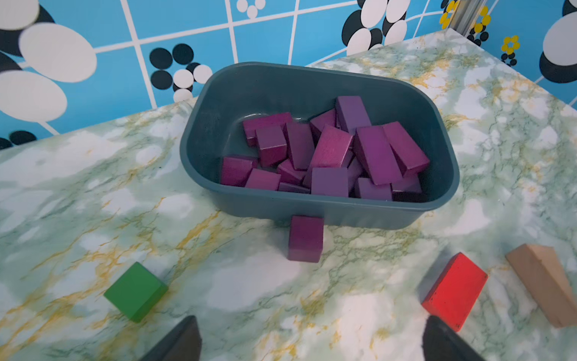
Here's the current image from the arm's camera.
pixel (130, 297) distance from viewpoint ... 0.200 m.
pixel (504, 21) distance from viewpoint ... 0.487 m.
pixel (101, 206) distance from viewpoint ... 0.258 m.
